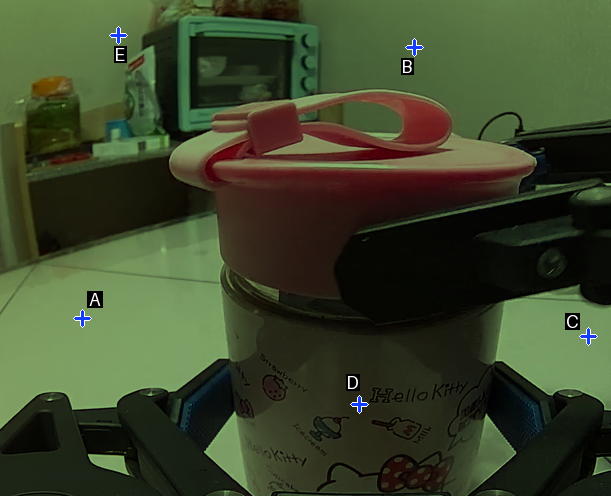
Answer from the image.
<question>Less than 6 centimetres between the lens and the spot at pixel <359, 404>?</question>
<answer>no</answer>
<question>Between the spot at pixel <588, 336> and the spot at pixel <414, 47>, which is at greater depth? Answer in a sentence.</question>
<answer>Between the spot at pixel <588, 336> and the spot at pixel <414, 47>, the one lying at greater depth is the spot at pixel <414, 47>.</answer>
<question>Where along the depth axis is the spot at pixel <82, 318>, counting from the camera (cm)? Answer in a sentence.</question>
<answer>The spot at pixel <82, 318> appears at a camera distance of 32.8 centimetres.</answer>
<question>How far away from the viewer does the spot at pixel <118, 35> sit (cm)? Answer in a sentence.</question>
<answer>Relative to the camera, the spot at pixel <118, 35> sits at a depth of 111.4 centimetres.</answer>
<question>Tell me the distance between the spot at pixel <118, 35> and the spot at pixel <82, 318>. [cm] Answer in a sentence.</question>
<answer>A straight line from the spot at pixel <118, 35> to the spot at pixel <82, 318> would be 107.6 centimetres long.</answer>
